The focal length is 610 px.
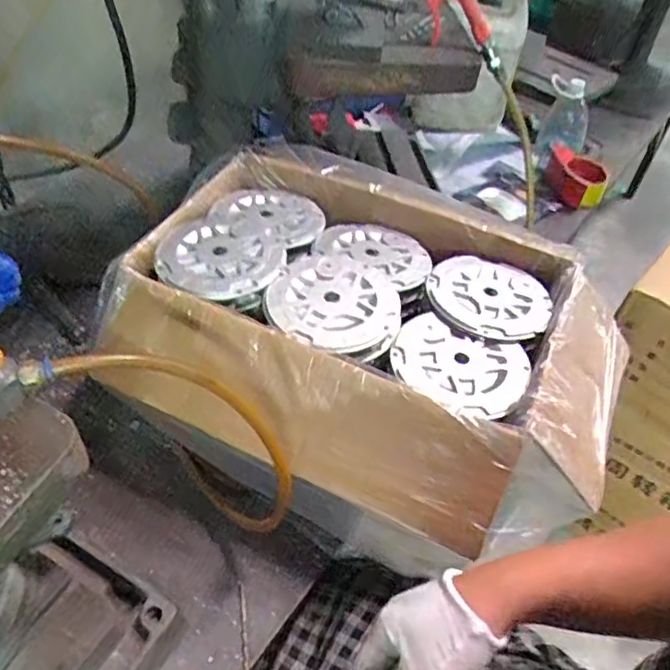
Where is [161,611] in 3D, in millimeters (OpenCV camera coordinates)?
(-161, 256, 563)

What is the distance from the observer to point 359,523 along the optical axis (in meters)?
0.585

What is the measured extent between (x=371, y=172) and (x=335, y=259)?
6.24 inches

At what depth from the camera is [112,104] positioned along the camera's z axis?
1.247 meters

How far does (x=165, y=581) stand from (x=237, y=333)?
0.894 feet

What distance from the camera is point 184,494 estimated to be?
2.228 feet

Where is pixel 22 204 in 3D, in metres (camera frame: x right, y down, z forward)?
(-0.555, -0.232, 1.081)

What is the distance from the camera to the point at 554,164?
1.131 metres

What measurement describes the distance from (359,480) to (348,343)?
130 millimetres

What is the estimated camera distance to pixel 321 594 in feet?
2.175

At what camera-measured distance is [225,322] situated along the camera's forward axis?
60.5 cm

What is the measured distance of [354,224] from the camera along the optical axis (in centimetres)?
73.8

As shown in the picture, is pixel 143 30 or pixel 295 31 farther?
pixel 143 30

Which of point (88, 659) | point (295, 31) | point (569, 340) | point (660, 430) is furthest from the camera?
point (660, 430)

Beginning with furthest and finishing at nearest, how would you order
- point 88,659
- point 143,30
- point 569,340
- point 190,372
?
point 143,30, point 569,340, point 88,659, point 190,372

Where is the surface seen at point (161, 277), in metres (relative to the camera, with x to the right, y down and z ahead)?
(-0.181, -0.060, 0.636)

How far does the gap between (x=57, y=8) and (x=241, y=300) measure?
87.4 cm

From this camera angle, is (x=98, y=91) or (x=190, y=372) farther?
(x=98, y=91)

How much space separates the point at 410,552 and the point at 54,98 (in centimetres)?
115.8

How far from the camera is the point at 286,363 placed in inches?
22.91

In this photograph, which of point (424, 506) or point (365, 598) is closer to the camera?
point (424, 506)

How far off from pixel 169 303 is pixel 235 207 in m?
0.188

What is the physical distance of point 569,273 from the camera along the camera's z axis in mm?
667
